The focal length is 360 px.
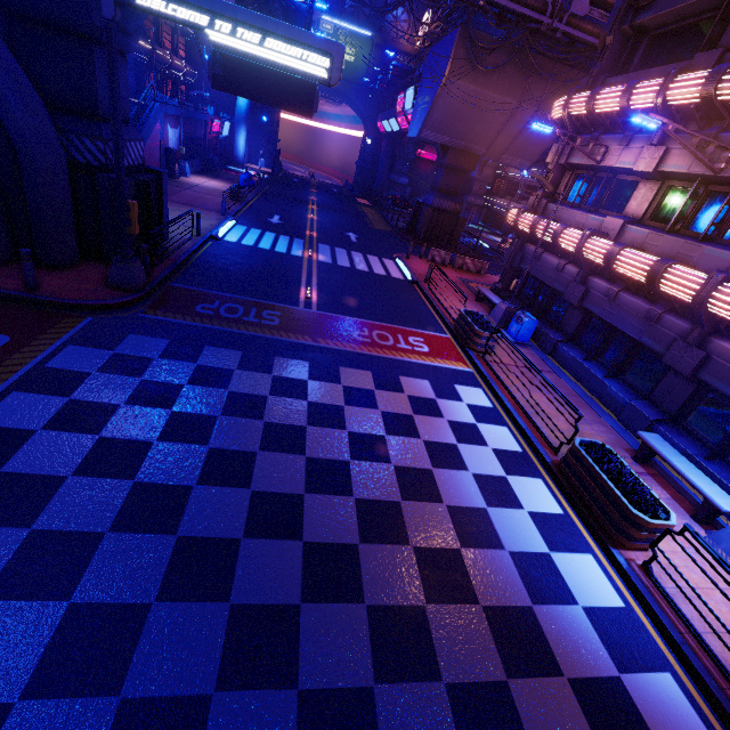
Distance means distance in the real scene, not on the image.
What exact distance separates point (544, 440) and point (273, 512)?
23.5 ft

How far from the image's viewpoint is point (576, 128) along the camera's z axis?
15648 mm

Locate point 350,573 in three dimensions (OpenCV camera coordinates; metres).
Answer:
(-0.21, 3.13, 5.48)

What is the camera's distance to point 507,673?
4855 millimetres

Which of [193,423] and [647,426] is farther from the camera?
[647,426]

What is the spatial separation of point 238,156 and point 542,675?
5514 centimetres

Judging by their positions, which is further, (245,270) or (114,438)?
(245,270)

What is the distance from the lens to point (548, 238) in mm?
15383

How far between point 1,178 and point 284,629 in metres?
13.1

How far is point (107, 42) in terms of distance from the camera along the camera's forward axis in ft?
27.3

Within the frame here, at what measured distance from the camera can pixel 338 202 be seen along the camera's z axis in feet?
137

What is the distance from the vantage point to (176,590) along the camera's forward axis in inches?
186

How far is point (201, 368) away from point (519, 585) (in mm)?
7927

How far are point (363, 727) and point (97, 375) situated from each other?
7736mm

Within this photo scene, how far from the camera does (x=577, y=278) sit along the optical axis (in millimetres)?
14016

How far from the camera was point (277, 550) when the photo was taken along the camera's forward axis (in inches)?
217

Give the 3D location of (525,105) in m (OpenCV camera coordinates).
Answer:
(11.29, -18.27, 25.70)

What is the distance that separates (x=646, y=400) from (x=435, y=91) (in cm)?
2526

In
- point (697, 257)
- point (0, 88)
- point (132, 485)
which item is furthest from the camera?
point (697, 257)

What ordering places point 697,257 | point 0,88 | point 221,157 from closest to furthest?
point 0,88
point 697,257
point 221,157

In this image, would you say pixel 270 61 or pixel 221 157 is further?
pixel 221 157

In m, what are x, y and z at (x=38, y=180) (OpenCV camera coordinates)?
(-8.68, -4.89, 9.70)

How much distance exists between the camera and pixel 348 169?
220 ft
